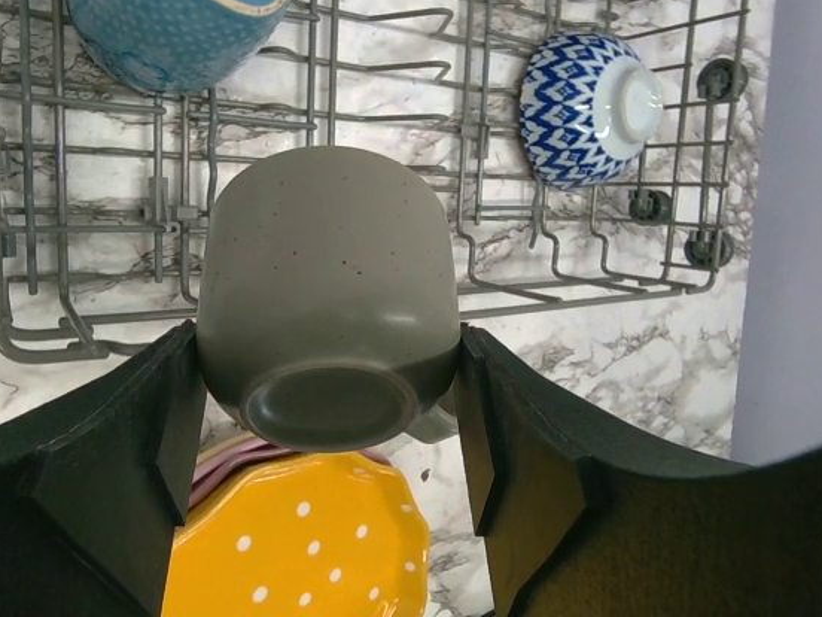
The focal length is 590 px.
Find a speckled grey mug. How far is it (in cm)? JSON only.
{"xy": [328, 312], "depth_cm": 11.4}
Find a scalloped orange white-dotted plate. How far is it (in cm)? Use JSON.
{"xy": [304, 535], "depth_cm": 31.3}
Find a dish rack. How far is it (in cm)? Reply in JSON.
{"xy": [423, 6], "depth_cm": 36.5}
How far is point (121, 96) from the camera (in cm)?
28.0
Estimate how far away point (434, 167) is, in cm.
38.3
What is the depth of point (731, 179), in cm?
60.1
